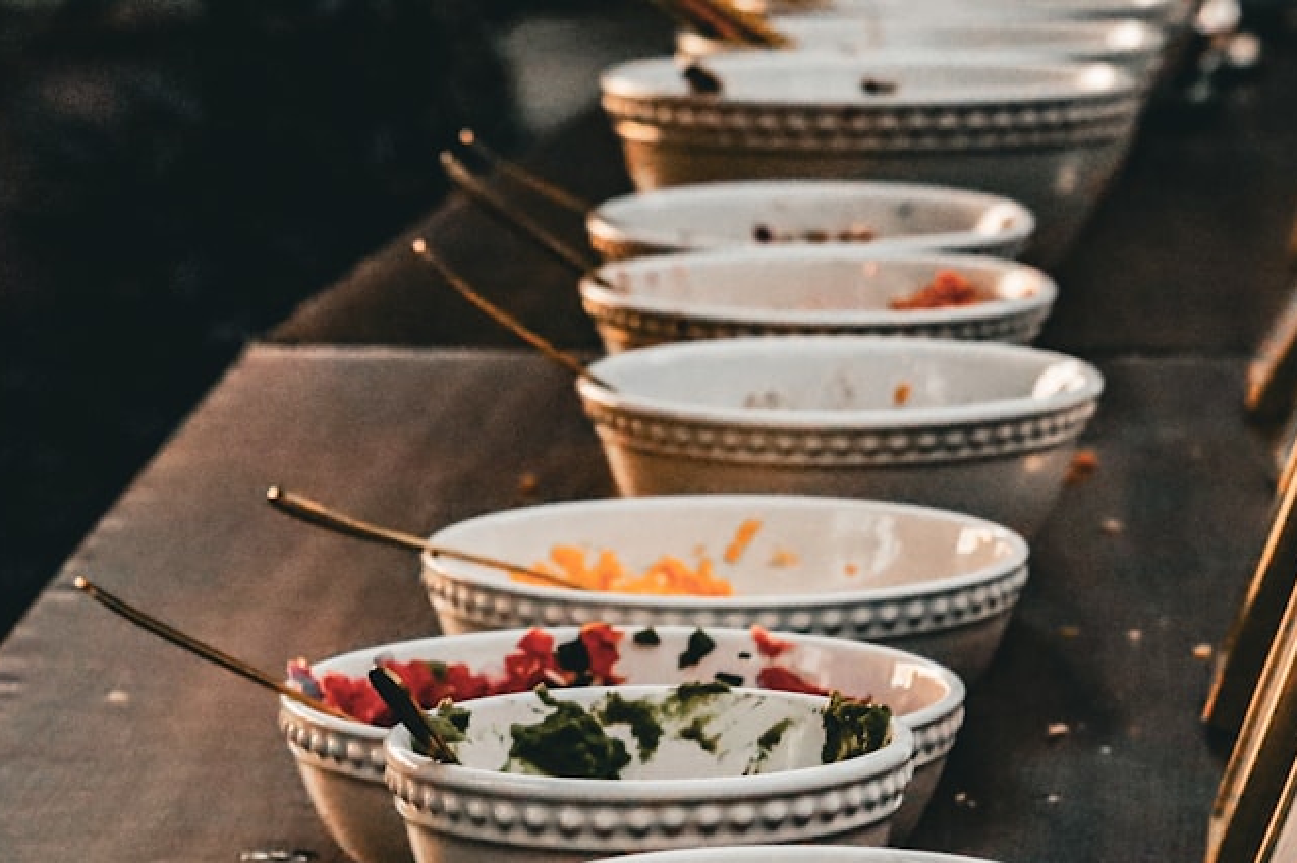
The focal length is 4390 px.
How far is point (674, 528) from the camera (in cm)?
136.4
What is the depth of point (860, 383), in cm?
152.9
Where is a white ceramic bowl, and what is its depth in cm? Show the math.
Pixel: (634, 662)
Endpoints: (286, 741), (951, 674)
Apparent size = √((951 − 286)² + (741 − 674)²) = 668 px
Real size ≈ 18.4 cm
Distance = focal length × real size / apparent size = 4390 × 18.4 / 668 = 120.9 cm
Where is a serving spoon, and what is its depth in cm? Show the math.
Pixel: (396, 536)
Endpoints: (265, 499), (579, 585)
Apparent size = √((579 − 265)² + (585 − 499)²) = 326 px
Real size ≈ 9.5 cm
Distance = focal length × real size / apparent size = 4390 × 9.5 / 326 = 127.9 cm
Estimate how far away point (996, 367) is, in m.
1.503
